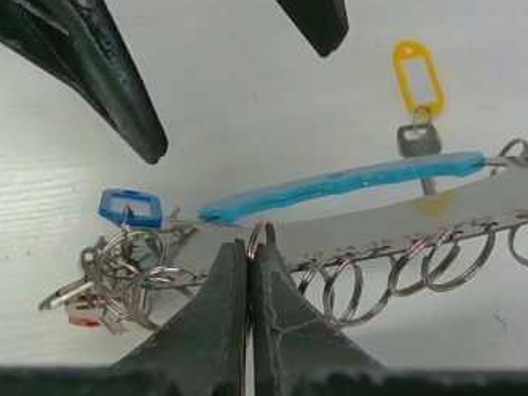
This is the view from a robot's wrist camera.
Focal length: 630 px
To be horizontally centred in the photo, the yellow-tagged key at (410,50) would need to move left.
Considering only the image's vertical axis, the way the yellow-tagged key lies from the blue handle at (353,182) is up.
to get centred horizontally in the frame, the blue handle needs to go left.
